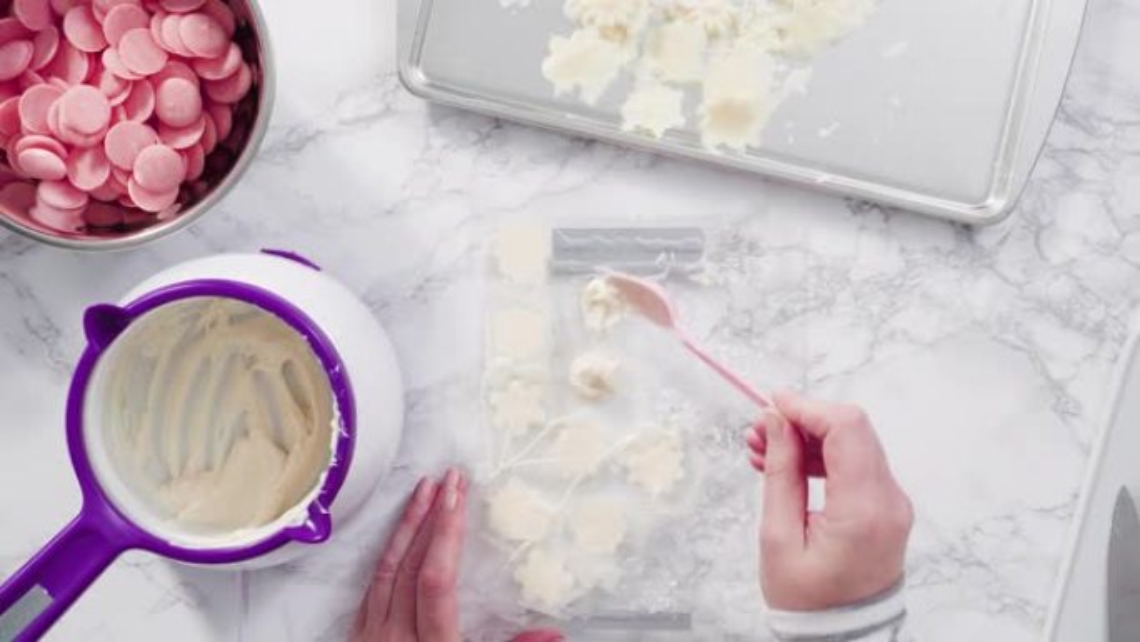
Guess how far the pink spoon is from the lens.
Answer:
approx. 101.8 cm
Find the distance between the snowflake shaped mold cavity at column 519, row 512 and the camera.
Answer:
approx. 102.6 cm
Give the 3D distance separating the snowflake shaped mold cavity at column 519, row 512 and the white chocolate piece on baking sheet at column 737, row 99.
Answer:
approx. 24.2 cm
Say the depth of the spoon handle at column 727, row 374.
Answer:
approx. 101.3 cm
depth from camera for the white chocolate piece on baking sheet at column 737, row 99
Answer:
approx. 100.8 cm
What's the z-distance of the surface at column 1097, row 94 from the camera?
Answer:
approx. 101.5 cm
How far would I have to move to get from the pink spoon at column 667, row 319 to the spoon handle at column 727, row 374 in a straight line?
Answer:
approx. 4.2 cm
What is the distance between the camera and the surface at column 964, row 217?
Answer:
approx. 100.0 cm
